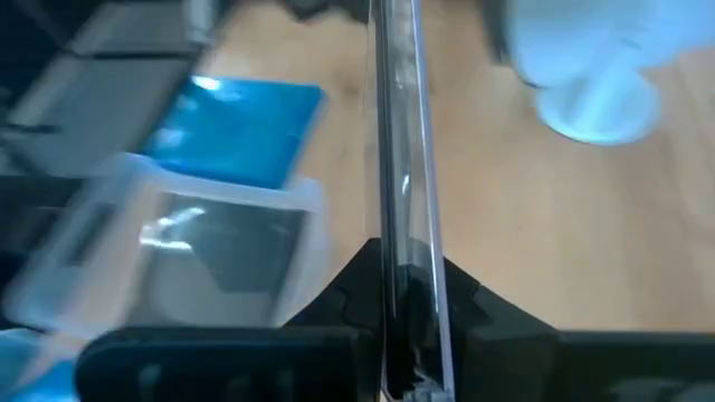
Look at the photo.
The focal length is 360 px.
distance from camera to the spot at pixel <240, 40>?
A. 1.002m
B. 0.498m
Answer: B. 0.498m
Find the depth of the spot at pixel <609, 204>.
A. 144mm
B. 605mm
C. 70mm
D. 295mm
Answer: D. 295mm
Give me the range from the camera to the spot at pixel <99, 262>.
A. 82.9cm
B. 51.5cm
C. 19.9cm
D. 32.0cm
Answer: D. 32.0cm
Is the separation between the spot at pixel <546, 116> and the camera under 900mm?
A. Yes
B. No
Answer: A. Yes
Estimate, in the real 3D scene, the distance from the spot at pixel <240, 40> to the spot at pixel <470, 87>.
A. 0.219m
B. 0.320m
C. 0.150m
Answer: B. 0.320m
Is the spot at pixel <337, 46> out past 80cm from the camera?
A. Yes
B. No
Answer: B. No
